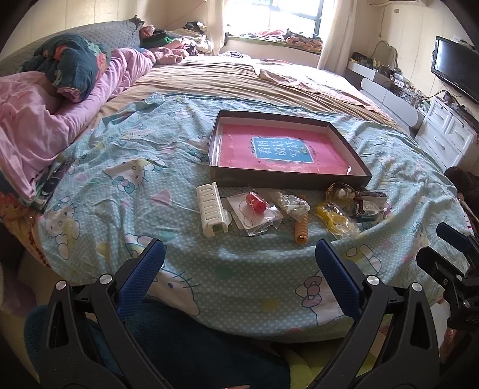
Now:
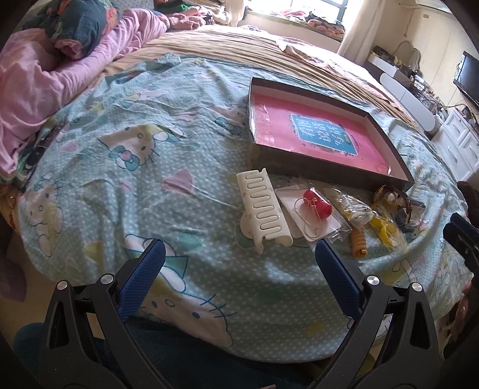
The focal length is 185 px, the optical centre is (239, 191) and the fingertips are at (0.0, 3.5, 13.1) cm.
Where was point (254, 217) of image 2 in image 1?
[203, 213]
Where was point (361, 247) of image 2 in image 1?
[300, 234]
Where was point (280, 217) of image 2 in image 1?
[220, 212]
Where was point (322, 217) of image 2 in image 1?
[257, 212]
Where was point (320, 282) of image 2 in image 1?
[260, 260]
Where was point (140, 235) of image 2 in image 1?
[135, 234]
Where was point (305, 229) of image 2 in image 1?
[244, 221]
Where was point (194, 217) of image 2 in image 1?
[171, 220]
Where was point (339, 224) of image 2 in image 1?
[273, 216]
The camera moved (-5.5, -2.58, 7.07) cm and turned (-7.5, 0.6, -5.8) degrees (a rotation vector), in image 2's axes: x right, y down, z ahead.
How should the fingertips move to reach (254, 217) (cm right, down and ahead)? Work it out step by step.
In image 1: (203, 213)
Lens distortion: small
With the camera's turn undone = (203, 213) rotated by (7.5, -0.6, 5.8) degrees = (200, 185)
Shift in x = 200 - 254 = -54 px
Pixels from centre = 200 - 239 = -39 px
Depth = (focal length · move right - pixels from centre · move ahead) / shift = (185 · (-5.5) - (-39) · 7.07) / (-54) = (-1017.5 - (-275.73)) / (-54) = -741.77 / (-54) = 13.7 cm
Right of the camera = (x - centre x) · depth / focal length = (254 - 239) · 13.7 / 185 = 1.1 cm
Down from the camera = (y - centre y) · depth / focal length = (217 - 191) · 13.7 / 185 = 1.9 cm
Offset = (right, down, depth) - fingertips = (1.1, 1.9, 13.7) - (0.0, 3.5, 13.1) = (1.1, -1.6, 0.6) cm
Between the fingers? maybe
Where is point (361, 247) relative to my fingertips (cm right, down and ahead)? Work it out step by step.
In image 1: (300, 234)
Lens distortion: too large to triangulate
Depth ≈ 15.4 cm
Right of the camera ≈ 12.6 cm
Down from the camera ≈ 5.9 cm
Offset = (right, down, depth) - fingertips = (12.6, 5.9, 15.4) - (0.0, 3.5, 13.1) = (12.6, 2.4, 2.3) cm
Between the fingers? no
